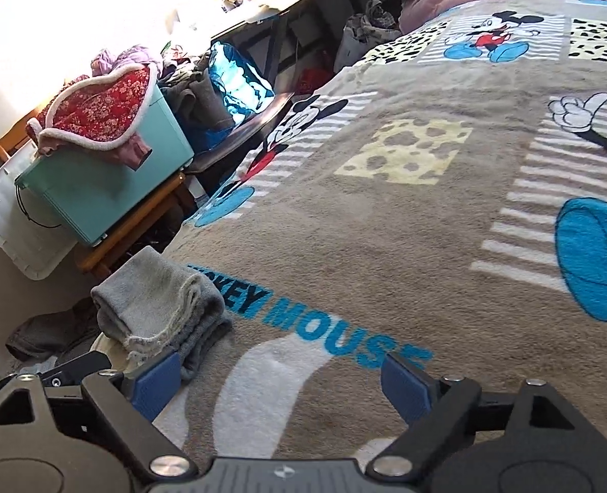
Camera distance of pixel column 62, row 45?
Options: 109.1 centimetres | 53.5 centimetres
109.1 centimetres
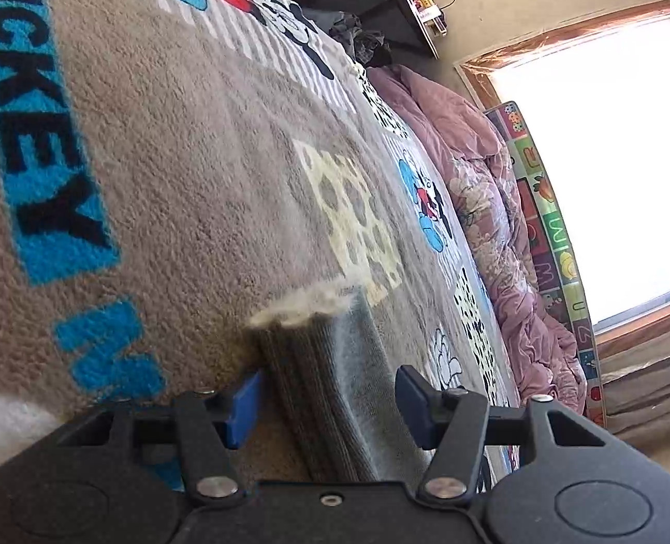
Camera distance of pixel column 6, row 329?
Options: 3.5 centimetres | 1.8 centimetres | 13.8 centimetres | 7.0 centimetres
7.0 centimetres
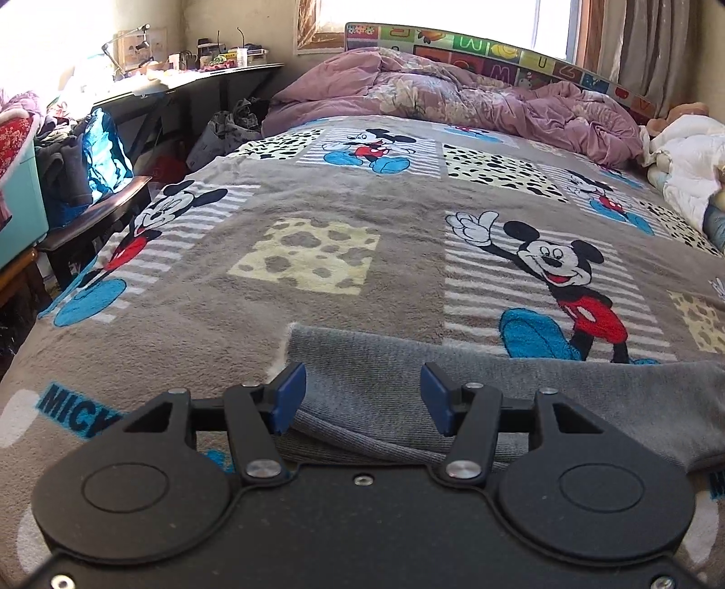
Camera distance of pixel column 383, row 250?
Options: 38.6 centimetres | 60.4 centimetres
38.6 centimetres
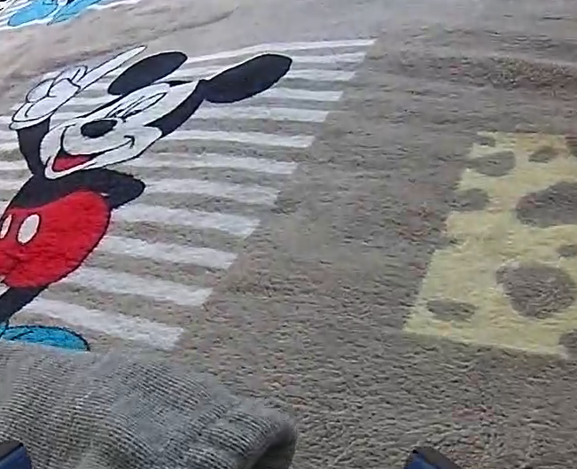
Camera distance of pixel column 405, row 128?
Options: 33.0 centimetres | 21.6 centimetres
33.0 centimetres
